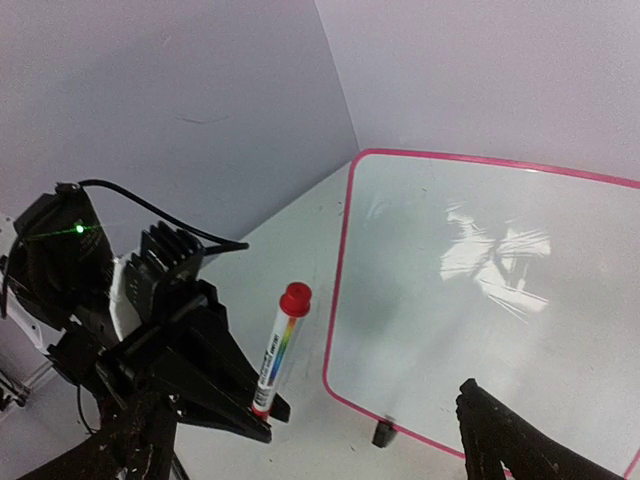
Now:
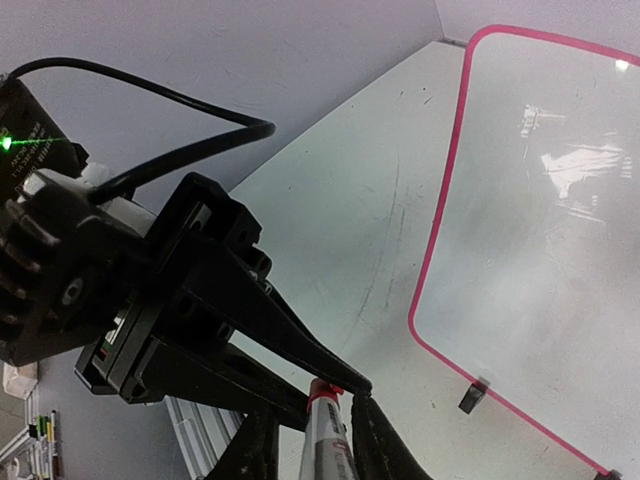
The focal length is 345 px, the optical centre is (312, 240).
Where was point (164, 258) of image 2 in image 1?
moved
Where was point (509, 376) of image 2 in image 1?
[408, 409]
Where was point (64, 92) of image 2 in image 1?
[40, 181]
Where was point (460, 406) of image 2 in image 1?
[374, 442]
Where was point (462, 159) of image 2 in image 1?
[349, 247]
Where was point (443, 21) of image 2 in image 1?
[360, 143]
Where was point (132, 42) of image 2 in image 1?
[102, 148]
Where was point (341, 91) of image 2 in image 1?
[270, 206]
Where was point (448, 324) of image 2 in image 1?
[353, 375]
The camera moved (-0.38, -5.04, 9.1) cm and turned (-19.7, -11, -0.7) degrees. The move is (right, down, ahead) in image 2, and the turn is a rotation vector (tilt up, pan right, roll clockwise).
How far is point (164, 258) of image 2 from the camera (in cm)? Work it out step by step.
Same point in image 1: it moved, so can't triangulate
Depth ≈ 12.6 cm
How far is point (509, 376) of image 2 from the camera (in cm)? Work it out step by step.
Same point in image 1: (408, 409)
Lens distortion: too large to triangulate
Depth ≈ 23.6 cm
